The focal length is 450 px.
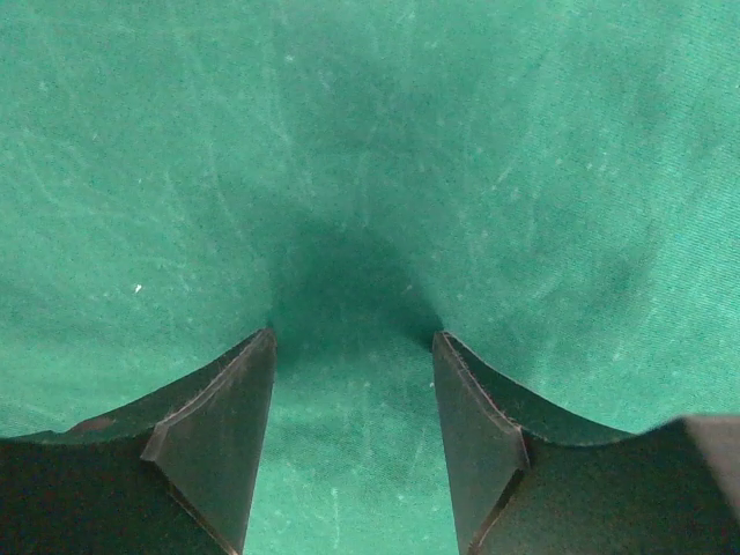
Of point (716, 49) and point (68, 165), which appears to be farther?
point (68, 165)

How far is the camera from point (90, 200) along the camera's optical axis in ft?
0.45

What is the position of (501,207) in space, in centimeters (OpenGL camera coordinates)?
(3.7, 2.2, -13.2)

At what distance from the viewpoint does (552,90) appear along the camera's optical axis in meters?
0.12

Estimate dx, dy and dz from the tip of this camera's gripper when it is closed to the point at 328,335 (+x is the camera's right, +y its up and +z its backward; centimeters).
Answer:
(-0.8, 0.1, -0.1)

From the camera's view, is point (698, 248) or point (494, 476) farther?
point (698, 248)

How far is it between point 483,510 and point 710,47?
12.5cm

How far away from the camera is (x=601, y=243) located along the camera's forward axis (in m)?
0.13

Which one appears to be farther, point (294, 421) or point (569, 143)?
point (294, 421)

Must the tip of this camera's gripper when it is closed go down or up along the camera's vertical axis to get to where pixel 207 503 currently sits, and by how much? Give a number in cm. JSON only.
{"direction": "down", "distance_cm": 2.5}

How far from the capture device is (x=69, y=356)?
159 mm

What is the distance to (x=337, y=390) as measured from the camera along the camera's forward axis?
15.8 cm

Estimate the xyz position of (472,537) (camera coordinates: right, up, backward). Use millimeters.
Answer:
(20, -52, -92)

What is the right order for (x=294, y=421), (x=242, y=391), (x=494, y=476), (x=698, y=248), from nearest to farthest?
(x=494, y=476), (x=242, y=391), (x=698, y=248), (x=294, y=421)

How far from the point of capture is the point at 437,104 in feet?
0.40

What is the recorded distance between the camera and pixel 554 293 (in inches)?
5.52

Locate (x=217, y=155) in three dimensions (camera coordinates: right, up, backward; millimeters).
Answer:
(-45, 37, -131)

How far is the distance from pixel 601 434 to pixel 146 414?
7.7 centimetres

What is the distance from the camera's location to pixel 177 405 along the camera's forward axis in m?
0.09

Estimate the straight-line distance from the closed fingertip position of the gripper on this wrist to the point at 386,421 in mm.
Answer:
35

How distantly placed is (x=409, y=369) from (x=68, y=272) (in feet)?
0.38

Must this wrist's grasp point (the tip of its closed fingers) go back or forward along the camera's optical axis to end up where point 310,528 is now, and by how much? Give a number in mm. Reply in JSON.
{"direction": "forward", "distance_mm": 33}

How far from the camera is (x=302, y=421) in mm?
163

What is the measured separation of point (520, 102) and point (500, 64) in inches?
0.45

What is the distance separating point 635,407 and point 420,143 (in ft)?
0.38

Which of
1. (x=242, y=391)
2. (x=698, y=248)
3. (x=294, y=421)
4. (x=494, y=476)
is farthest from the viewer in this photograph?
(x=294, y=421)

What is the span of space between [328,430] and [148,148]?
0.11m
